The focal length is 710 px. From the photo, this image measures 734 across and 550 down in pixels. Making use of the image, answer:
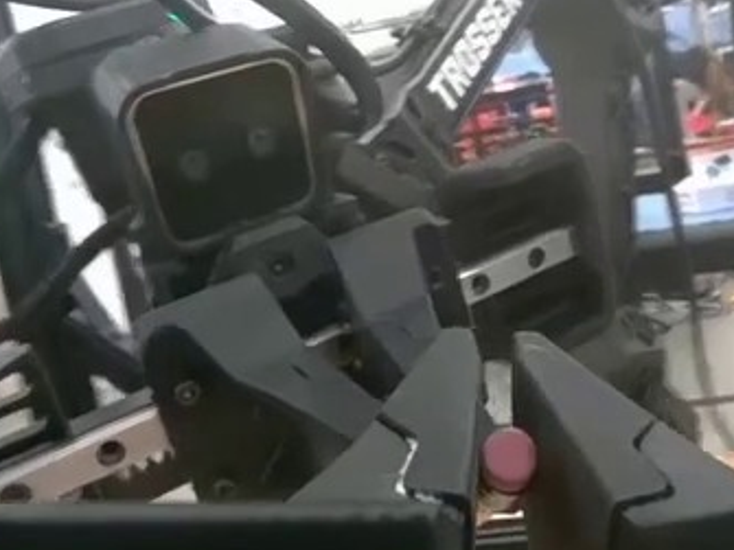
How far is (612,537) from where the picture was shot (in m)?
0.060

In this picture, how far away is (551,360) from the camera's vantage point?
0.301ft

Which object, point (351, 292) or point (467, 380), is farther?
point (351, 292)

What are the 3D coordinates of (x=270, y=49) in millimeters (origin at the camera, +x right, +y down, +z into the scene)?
(-24, -56, 177)

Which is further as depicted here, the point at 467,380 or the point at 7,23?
the point at 7,23

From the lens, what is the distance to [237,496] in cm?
16.1

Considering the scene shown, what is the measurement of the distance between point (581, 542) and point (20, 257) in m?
0.464

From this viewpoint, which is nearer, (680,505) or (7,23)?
(680,505)

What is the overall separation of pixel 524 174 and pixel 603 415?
138mm

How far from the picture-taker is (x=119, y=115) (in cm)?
17.1

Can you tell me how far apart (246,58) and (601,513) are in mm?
145

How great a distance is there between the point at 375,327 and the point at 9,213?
1.251ft

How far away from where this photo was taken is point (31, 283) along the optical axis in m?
0.469

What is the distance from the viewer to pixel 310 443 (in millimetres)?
142

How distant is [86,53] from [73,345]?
29.2 centimetres

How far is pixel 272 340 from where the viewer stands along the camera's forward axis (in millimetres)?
153

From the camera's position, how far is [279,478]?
0.524 ft

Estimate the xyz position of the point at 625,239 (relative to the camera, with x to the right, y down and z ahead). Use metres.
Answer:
(0.166, -0.022, 0.444)

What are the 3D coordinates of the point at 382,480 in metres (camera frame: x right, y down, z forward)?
(0.002, 0.018, 0.063)

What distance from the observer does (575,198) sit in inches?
8.24

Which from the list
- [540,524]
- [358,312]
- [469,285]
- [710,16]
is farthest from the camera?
[710,16]

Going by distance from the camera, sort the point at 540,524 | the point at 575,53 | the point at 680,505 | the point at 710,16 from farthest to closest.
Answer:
1. the point at 710,16
2. the point at 575,53
3. the point at 540,524
4. the point at 680,505

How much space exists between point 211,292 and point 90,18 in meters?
0.117
